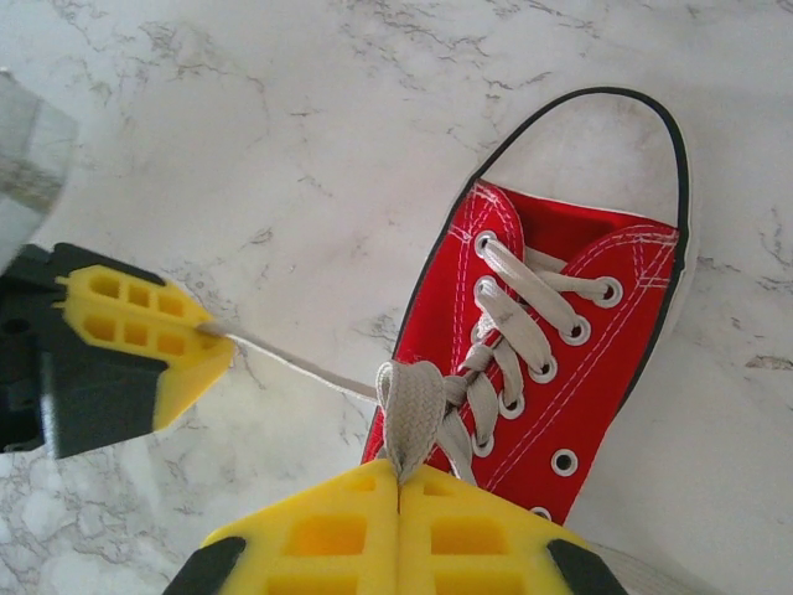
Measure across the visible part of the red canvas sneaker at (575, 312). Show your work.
Actual size ~ 8.3 cm
Endpoints: (435, 244), (653, 350)
Apparent size = sqrt((653 - 435)**2 + (350 - 244)**2) = 242 px
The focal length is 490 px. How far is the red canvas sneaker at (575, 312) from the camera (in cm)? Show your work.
Distance = focal length * actual size / apparent size = 490 * 8.3 / 242 = 16.8 cm
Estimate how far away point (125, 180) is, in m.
0.304
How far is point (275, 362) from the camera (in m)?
0.236
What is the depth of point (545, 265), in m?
0.165
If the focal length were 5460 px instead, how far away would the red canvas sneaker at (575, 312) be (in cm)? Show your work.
Distance = focal length * actual size / apparent size = 5460 * 8.3 / 242 = 187.3 cm
